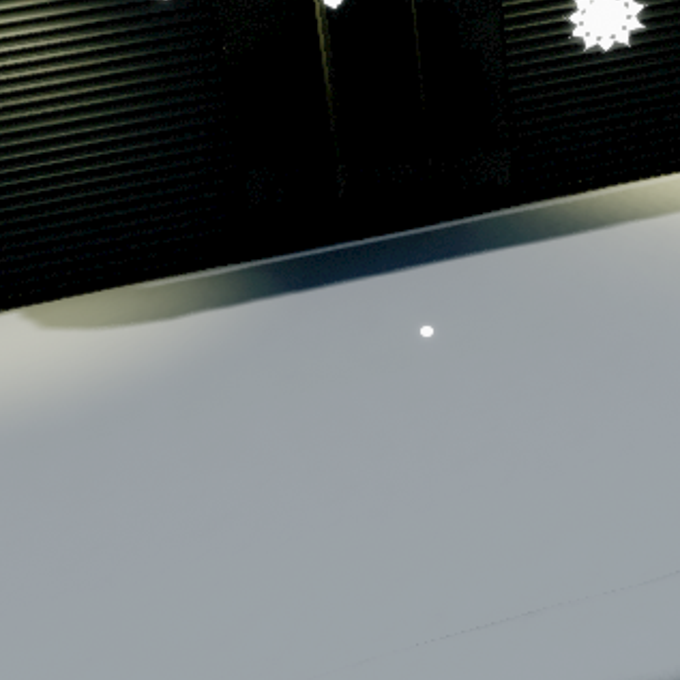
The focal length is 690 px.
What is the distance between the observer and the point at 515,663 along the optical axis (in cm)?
271

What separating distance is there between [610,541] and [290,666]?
1.40m

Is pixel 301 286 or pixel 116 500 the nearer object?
pixel 116 500

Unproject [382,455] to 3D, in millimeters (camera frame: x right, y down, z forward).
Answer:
(193, 577, 3908)

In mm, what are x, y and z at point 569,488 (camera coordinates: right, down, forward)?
(1013, 634, 3573)

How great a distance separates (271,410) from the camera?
441cm

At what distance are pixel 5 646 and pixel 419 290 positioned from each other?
13.3ft

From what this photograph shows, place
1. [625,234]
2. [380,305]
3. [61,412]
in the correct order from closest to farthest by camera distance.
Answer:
1. [61,412]
2. [380,305]
3. [625,234]

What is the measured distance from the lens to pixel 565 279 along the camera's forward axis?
588 cm

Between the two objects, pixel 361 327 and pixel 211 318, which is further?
pixel 211 318

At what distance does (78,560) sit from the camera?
3.32m

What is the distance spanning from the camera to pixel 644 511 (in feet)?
11.2

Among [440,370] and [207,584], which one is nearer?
[207,584]

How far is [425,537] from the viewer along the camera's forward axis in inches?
131

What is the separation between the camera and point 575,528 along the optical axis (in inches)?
131

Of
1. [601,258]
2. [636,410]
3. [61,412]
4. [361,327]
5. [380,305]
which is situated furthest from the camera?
[601,258]

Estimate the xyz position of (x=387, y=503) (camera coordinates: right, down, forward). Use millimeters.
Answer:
(190, 740, 3559)

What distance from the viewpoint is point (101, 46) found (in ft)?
21.1

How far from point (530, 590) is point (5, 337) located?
489 centimetres

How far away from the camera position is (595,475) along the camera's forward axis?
3.64 meters

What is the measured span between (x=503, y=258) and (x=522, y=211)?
5.14 feet

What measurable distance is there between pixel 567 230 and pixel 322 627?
5163 mm

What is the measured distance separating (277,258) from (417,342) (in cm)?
260
